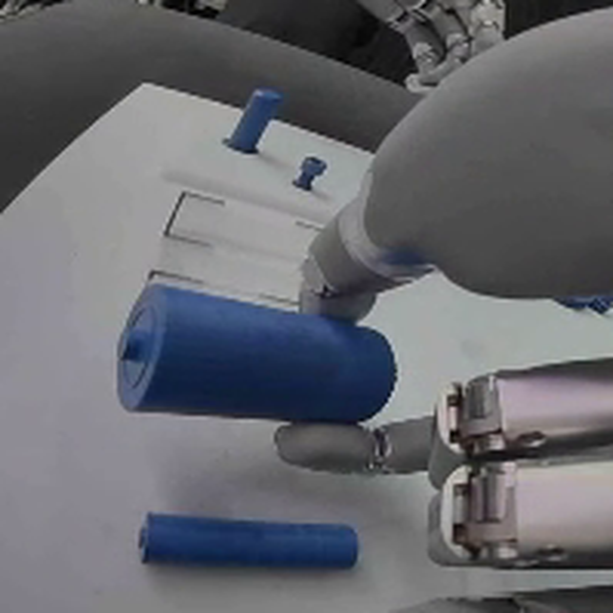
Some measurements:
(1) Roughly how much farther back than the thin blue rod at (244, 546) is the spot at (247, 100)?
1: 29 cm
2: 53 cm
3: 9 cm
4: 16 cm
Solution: 1
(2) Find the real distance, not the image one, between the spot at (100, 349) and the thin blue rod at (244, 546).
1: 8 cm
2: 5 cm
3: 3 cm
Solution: 1
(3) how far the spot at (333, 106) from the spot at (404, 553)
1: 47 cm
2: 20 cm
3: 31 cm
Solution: 1
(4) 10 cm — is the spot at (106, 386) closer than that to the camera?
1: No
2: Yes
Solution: 1
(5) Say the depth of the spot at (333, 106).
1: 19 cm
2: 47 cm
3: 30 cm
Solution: 2
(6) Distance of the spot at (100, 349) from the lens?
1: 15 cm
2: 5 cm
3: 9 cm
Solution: 1
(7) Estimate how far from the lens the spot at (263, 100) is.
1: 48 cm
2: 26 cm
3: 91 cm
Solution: 2
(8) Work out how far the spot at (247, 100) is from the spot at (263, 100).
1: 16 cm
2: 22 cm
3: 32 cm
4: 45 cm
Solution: 1
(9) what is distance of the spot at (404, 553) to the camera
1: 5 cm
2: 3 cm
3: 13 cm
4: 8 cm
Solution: 3
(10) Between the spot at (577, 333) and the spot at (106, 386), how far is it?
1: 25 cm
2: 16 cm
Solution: 1
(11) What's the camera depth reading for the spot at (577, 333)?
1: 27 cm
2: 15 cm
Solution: 1
